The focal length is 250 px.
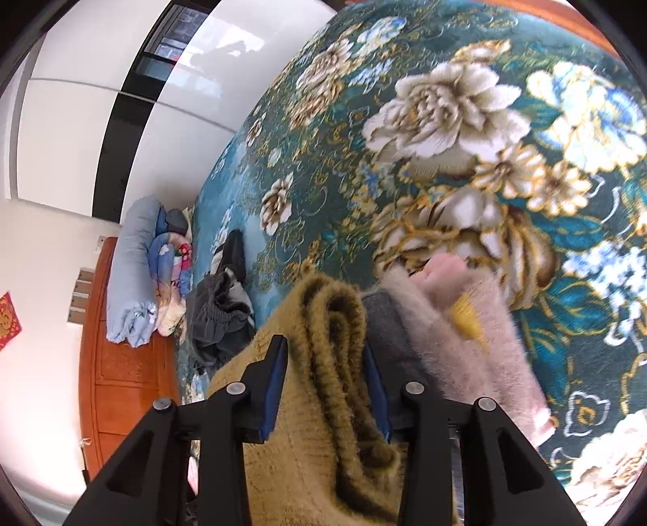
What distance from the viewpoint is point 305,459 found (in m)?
0.082

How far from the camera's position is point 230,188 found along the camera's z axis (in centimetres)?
93.4

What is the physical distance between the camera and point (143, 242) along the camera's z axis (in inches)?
39.84

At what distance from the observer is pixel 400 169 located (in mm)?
343

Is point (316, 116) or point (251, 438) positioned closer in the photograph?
point (251, 438)

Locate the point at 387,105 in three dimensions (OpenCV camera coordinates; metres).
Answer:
(0.123, -0.327, 0.377)

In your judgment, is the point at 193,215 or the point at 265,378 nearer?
the point at 265,378

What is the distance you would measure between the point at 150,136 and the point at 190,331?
1.439 metres

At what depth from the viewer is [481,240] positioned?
0.242 meters

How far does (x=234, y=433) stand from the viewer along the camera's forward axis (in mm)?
55

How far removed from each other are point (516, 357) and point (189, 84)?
171.9cm

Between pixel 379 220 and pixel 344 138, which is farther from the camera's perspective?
pixel 344 138

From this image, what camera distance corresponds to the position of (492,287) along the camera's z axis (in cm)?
14.0

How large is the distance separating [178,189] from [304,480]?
190.8 cm

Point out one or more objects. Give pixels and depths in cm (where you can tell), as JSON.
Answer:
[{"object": "teal floral cover", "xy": [445, 121], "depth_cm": 28.5}, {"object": "quilt", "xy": [142, 275], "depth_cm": 91.6}, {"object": "wooden headboard", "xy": [117, 384]}]

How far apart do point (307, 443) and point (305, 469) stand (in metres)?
0.013

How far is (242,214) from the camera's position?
0.762 metres

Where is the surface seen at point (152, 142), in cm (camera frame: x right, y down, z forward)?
(-111.2, -88.8, 115.8)
